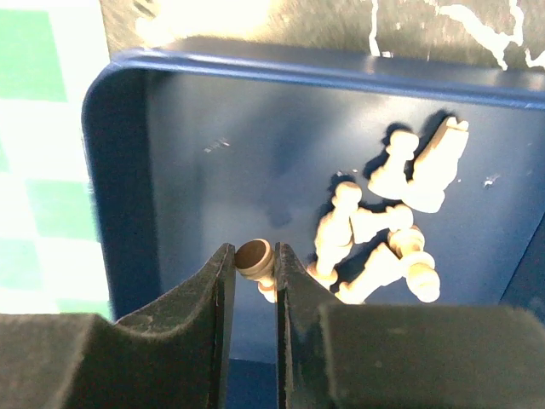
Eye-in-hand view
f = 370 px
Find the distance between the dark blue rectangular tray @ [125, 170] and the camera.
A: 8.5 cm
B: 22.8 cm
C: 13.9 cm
C

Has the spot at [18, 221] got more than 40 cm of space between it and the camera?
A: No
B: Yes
A

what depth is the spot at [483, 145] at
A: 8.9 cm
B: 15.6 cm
B

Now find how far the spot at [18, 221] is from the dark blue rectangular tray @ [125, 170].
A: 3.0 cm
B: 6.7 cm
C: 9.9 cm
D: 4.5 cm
C

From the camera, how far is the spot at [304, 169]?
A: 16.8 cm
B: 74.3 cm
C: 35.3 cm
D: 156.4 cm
A

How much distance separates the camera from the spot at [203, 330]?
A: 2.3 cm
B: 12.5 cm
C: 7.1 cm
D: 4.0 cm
C

